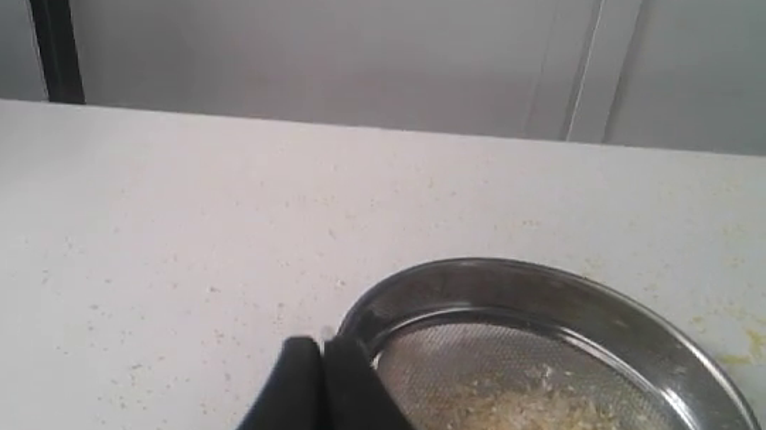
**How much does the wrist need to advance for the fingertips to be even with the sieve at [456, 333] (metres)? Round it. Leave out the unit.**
0.27

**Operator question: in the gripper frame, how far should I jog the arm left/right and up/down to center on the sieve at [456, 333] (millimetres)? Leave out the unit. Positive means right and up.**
+87, -153

